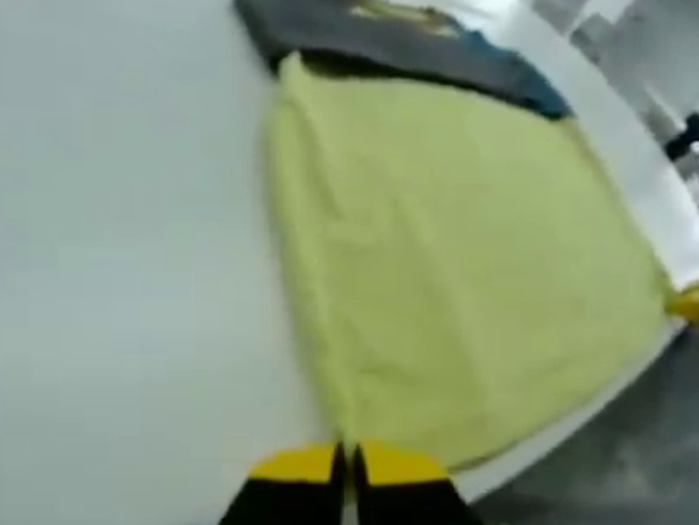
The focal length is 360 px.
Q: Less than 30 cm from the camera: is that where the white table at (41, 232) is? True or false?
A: true
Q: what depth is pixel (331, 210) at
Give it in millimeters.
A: Approximately 166 mm.
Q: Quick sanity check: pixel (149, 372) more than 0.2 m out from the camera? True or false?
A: false
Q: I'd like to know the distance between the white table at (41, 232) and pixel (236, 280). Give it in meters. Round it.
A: That's roughly 0.10 m.
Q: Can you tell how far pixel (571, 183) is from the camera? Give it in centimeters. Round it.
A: The camera is 27 cm from pixel (571, 183).
